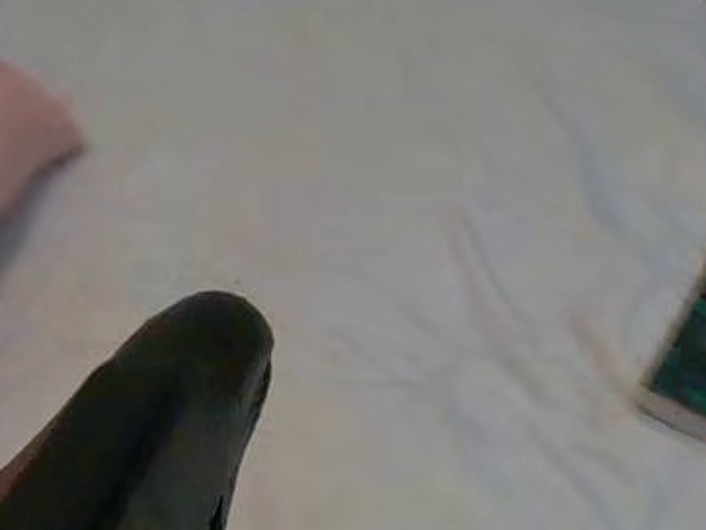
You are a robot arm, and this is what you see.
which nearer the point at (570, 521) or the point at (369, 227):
point at (570, 521)
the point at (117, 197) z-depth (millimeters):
480
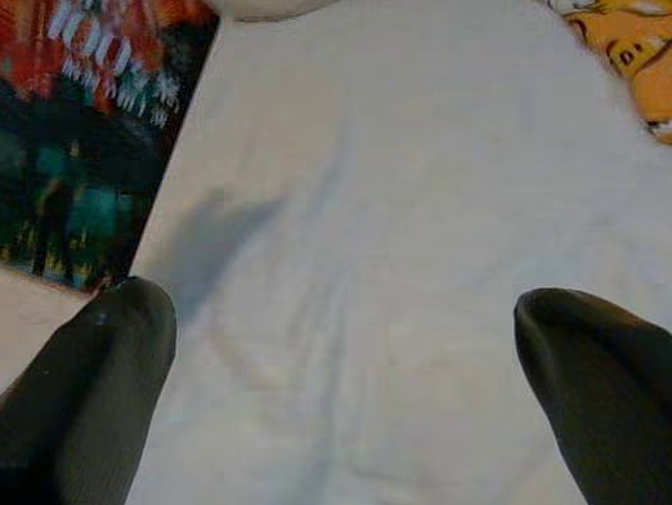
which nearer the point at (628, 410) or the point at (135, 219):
point at (628, 410)
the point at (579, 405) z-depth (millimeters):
84
